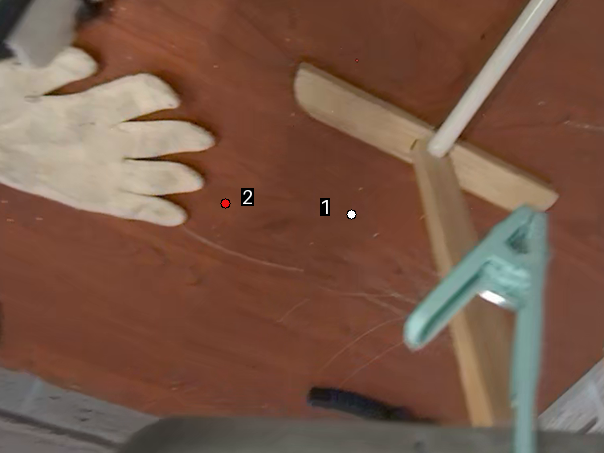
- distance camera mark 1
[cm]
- 45.5cm
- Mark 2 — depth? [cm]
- 45.9cm
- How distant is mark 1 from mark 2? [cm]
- 10.4cm
